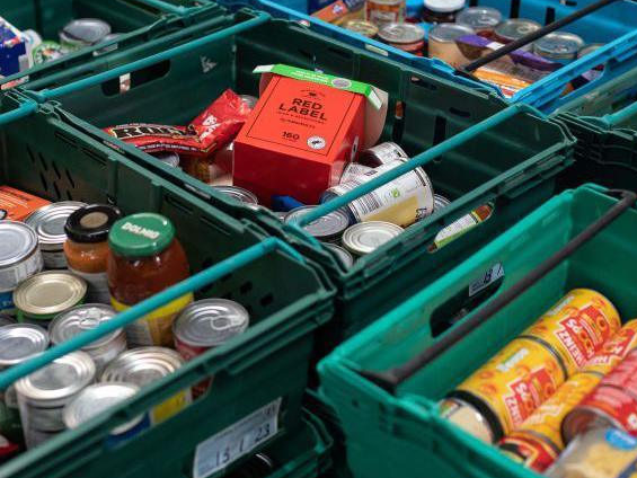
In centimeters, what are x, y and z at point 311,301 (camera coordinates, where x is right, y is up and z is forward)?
(-1, -12, 181)

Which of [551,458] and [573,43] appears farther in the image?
[573,43]

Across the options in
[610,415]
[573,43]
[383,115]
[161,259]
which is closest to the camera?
[610,415]

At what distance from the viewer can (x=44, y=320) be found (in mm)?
1982

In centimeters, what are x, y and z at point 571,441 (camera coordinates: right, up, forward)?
(42, -34, 164)

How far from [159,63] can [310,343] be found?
127 centimetres

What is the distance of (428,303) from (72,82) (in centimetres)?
131

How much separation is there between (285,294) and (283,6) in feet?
5.30

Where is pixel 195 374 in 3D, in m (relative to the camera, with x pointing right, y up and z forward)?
(-0.21, -0.23, 1.67)

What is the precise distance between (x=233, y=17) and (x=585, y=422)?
5.96 ft

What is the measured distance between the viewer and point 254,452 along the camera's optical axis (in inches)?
77.3

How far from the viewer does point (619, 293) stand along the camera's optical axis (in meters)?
2.11

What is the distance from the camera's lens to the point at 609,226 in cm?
207

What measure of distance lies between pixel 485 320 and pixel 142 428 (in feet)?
2.13

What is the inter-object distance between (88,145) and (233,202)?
451mm

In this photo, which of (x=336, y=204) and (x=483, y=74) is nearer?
(x=336, y=204)

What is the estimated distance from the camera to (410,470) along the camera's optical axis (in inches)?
63.3

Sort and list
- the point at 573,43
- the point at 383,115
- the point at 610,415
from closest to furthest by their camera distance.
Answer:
the point at 610,415
the point at 383,115
the point at 573,43

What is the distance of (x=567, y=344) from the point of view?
1916mm

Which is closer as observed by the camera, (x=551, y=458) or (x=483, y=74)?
(x=551, y=458)

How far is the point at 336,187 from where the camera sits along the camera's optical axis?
7.84 feet

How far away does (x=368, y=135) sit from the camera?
268 centimetres

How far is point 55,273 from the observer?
81.4 inches
